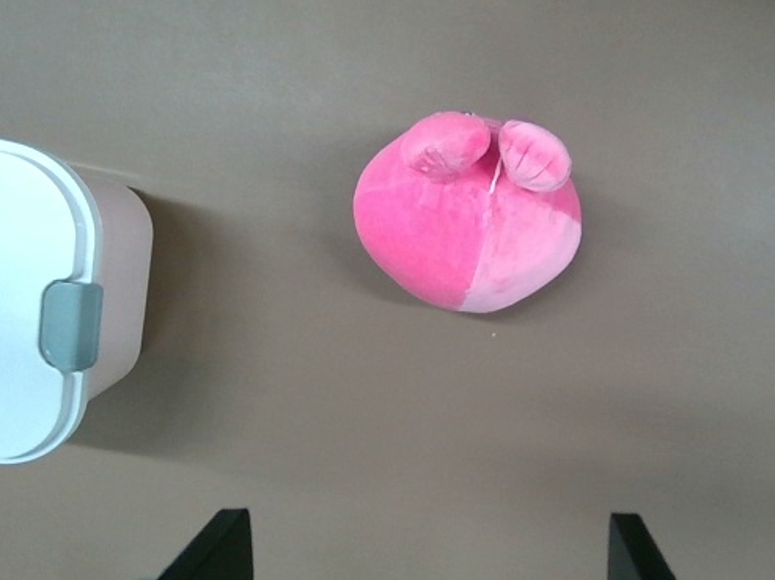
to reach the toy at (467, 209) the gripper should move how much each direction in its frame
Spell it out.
One centimetre right; ten centimetres up; twenty-nine centimetres forward
